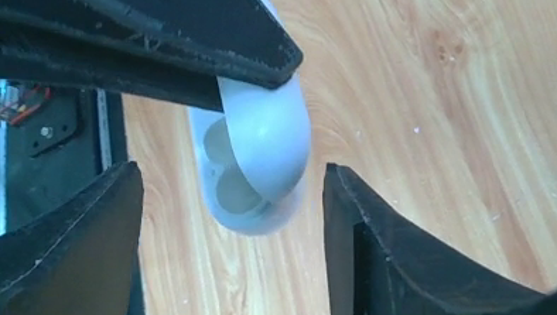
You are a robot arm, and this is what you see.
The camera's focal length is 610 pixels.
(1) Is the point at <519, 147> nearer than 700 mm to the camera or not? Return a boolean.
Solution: True
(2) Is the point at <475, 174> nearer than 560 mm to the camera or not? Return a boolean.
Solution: True
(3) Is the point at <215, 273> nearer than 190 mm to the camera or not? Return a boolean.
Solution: False
